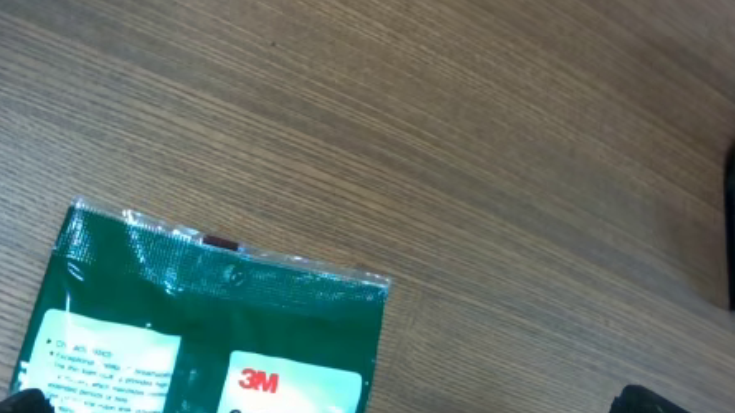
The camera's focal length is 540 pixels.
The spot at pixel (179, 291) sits 21 cm from the camera.
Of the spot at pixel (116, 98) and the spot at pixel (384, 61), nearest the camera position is the spot at pixel (116, 98).
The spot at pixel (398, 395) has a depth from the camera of 25 cm.
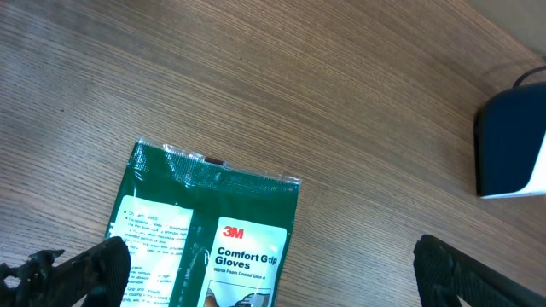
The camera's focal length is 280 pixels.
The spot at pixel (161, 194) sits 21 cm from the camera.
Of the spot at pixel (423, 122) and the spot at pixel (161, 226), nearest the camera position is the spot at pixel (161, 226).
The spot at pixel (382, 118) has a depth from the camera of 29 cm.
